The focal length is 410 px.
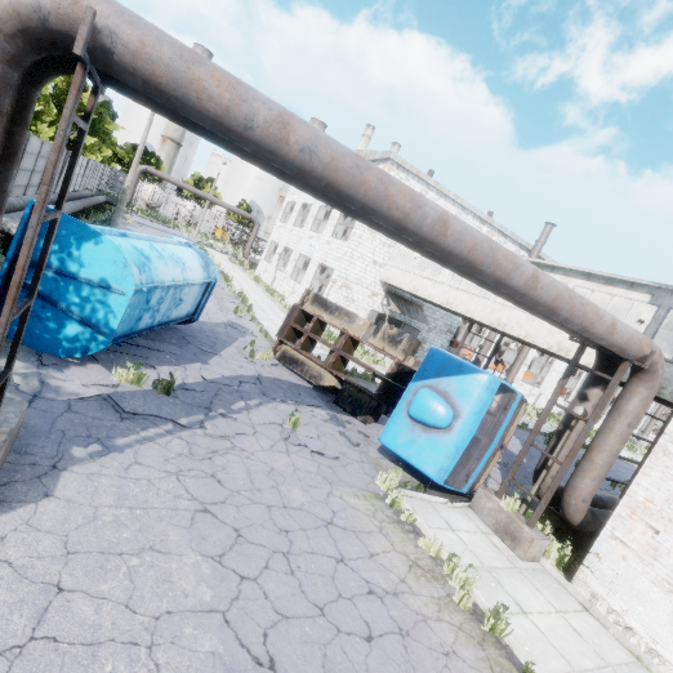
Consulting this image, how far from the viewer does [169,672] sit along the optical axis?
3.82 m

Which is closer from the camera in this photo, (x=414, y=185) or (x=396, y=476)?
(x=396, y=476)

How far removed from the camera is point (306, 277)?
30009 mm

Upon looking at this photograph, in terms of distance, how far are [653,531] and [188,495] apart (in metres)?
8.45

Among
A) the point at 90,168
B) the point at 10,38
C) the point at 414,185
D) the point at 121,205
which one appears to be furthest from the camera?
the point at 90,168

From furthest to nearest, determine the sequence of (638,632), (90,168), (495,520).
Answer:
(90,168)
(495,520)
(638,632)

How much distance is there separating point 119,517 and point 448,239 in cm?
568

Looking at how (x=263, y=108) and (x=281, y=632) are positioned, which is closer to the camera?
(x=263, y=108)

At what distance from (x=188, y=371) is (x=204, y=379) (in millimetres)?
471

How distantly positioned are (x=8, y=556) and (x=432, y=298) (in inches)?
774

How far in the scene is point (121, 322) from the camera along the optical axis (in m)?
8.85

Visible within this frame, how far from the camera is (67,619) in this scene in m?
3.88

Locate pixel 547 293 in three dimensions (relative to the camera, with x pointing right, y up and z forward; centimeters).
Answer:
(341, 70, 669)

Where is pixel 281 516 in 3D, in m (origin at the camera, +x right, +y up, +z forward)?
(-0.90, -2.96, 6.75)

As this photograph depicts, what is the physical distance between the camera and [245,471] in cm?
755

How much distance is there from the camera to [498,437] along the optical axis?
10227 mm

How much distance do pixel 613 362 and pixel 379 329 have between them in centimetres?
639

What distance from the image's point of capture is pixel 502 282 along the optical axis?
6.39m

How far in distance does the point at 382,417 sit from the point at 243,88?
11.8 metres

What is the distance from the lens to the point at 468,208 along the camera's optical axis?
88.8 feet

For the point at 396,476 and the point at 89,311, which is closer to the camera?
the point at 89,311

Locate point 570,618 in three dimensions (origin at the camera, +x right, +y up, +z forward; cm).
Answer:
(432, -521, 754)

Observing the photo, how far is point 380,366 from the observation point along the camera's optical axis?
2285 centimetres
